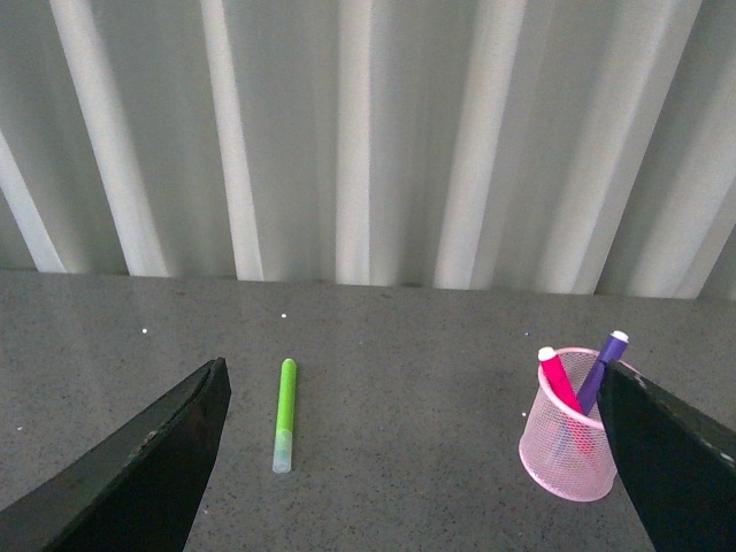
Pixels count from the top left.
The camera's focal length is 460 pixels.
[INFO] fingertip approach offset of the green marker: 9.6 inches.
[INFO] the cup side relative to gripper (left/right): Right.
[INFO] in-plane offset from the tool axis to the green marker: Left by 3.5 inches, down by 10.2 inches.
[INFO] the cup camera depth: 14.7 inches.
[INFO] up-down alignment to the cup, tool frame: Down by 9.5 inches.
